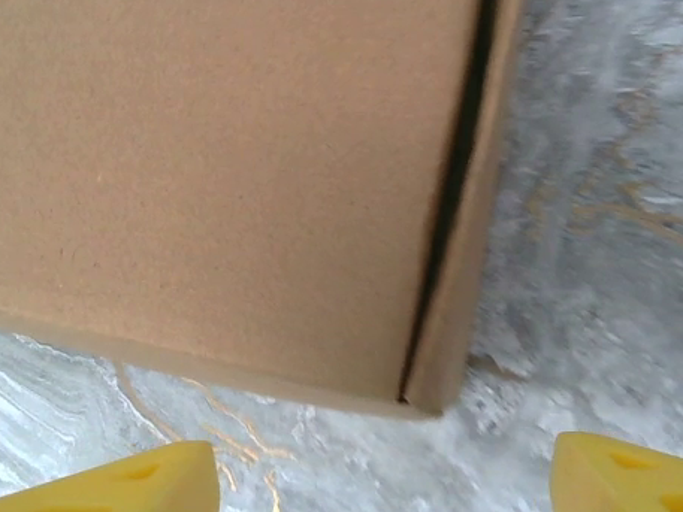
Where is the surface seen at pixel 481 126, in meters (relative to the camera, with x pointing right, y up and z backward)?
(0.032, 0.030, -0.131)

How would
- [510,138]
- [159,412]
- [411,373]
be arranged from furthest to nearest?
[159,412] → [510,138] → [411,373]

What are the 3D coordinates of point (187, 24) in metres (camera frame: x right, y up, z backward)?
(-0.038, 0.058, -0.146)

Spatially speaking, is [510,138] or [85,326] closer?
[85,326]

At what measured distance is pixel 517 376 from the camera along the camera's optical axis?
0.539 feet

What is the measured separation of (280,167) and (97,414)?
12.3 centimetres

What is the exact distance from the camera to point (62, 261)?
0.481 ft

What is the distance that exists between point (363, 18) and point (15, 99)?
0.095 m

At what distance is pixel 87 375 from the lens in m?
0.207

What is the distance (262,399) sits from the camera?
186mm

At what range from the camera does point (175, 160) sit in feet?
0.465

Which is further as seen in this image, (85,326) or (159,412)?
(159,412)

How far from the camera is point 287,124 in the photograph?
0.135 m

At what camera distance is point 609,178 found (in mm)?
164

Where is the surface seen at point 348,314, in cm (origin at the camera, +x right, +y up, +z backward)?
(0.2, -1.3, -12.8)

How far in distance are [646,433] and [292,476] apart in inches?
4.05

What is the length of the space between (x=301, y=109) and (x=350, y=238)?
3.2 cm

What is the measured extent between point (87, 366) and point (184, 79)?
11.5cm

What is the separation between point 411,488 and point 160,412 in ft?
0.282

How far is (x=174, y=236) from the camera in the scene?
139 millimetres

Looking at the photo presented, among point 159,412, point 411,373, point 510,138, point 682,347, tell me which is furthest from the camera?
point 159,412

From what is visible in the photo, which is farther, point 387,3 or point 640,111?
point 640,111

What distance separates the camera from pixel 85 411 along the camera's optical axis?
205 mm
